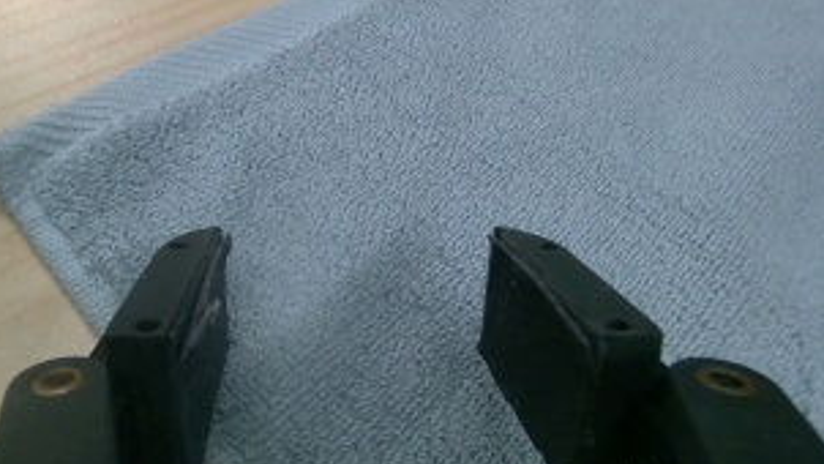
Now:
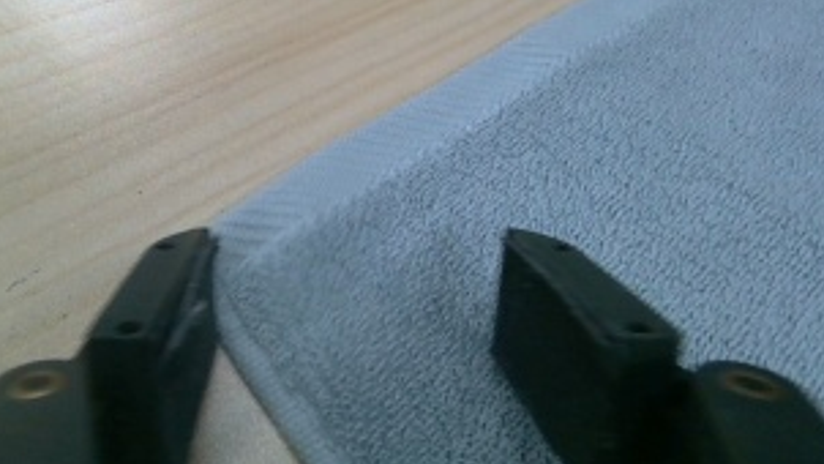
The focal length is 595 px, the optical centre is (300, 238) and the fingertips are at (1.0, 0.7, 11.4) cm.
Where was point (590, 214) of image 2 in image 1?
[393, 119]
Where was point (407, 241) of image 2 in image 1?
[214, 141]
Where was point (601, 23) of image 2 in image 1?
out of view
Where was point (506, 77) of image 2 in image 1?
[328, 4]
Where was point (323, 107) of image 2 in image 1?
[164, 20]
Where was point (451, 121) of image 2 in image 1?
[272, 40]
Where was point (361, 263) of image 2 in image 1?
[166, 160]
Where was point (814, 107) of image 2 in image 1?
[606, 36]
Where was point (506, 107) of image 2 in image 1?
[325, 29]
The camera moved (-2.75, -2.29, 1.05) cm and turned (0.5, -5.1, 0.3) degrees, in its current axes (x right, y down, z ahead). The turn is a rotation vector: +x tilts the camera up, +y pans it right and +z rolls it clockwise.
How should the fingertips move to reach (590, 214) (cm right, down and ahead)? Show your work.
In image 1: (393, 119)
Lens distortion: small
With the camera's turn undone = (393, 119) rotated by (-0.5, 5.1, -0.3) degrees = (447, 122)
Disparity in x = 447 − 590 = -143 px
Pixels from centre = 447 − 300 = 147 px
Depth = (focal length × move right − pixels from centre × move ahead) / disparity = (595 × (-2.75) − 147 × 1.05) / (-143) = (-1636.25 − 154.35) / (-143) = -1790.6 / (-143) = 12.5 cm
Right of the camera = (x − centre x) × depth / focal length = (590 − 300) × 12.5 / 595 = 6.1 cm
Down from the camera = (y − centre y) × depth / focal length = (214 − 238) × 12.5 / 595 = -0.5 cm
Offset = (right, down, depth) − fingertips = (6.1, -0.5, 12.5) − (1.0, 0.7, 11.4) = (5.1, -1.2, 1.1) cm
Between the fingers? no
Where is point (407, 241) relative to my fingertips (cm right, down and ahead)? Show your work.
In image 1: (214, 141)
Lens distortion: small
With the camera's turn undone = (214, 141) rotated by (-0.5, 5.1, -0.3) degrees = (267, 147)
Disparity in x = 267 − 407 = -140 px
Pixels from centre = 267 − 300 = -33 px
Depth = (focal length × move right − pixels from centre × move ahead) / disparity = (595 × (-2.75) − (-33) × 1.05) / (-140) = (-1636.25 − (-34.65)) / (-140) = -1601.6 / (-140) = 11.4 cm
Right of the camera = (x − centre x) × depth / focal length = (407 − 300) × 11.4 / 595 = 2.1 cm
Down from the camera = (y − centre y) × depth / focal length = (241 − 238) × 11.4 / 595 = 0.1 cm
Offset = (right, down, depth) − fingertips = (2.1, 0.1, 11.4) − (1.0, 0.7, 11.4) = (1.1, -0.6, 0.0) cm
Between the fingers? yes
